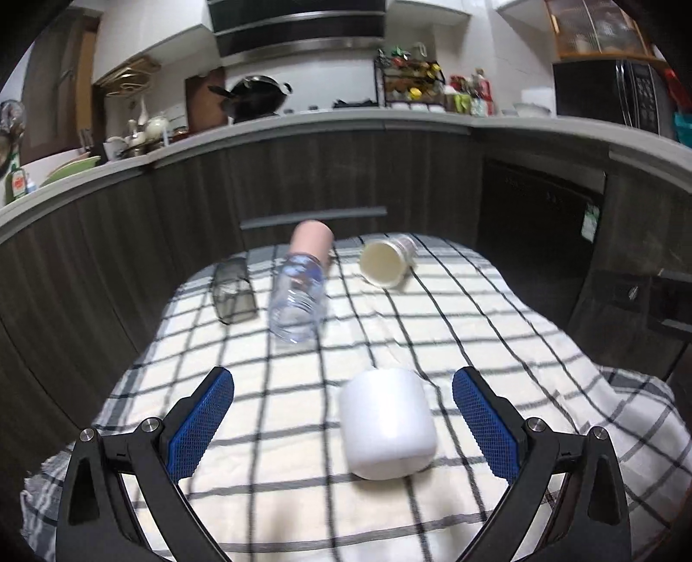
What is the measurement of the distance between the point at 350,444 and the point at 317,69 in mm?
1614

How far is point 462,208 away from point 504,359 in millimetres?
901

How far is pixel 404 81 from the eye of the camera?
1003 mm

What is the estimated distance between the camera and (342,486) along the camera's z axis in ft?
0.517

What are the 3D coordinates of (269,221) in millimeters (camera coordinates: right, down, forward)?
(-287, -281, 977)

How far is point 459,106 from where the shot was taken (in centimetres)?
87.1

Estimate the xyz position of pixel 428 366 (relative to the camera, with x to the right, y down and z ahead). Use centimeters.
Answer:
(8.8, 7.6, 25.6)

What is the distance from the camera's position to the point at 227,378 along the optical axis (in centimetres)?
10.0

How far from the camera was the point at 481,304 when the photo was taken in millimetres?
336

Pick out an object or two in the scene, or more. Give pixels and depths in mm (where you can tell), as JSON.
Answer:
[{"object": "checked cloth", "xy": [497, 328], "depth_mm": 292}, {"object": "plain white cup", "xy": [386, 422], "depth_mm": 135}, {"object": "pink cap", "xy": [312, 240], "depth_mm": 414}, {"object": "patterned paper cup", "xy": [386, 263], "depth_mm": 378}, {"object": "dark glass tumbler", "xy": [233, 292]}]

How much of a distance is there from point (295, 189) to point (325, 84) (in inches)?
31.06

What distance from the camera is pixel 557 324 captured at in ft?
1.869

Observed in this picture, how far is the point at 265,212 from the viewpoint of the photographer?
0.960m

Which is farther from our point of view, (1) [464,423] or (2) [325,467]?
(1) [464,423]

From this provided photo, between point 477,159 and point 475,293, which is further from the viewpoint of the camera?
point 477,159

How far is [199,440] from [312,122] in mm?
968

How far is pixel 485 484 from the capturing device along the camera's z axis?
5.52 inches

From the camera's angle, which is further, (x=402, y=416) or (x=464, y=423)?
(x=464, y=423)
